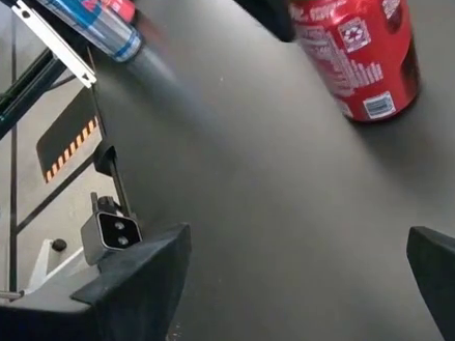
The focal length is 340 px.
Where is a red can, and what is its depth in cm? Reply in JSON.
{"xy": [351, 21], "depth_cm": 17.5}
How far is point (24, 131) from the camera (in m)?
2.718
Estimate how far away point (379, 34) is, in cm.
18.6
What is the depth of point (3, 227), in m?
2.284
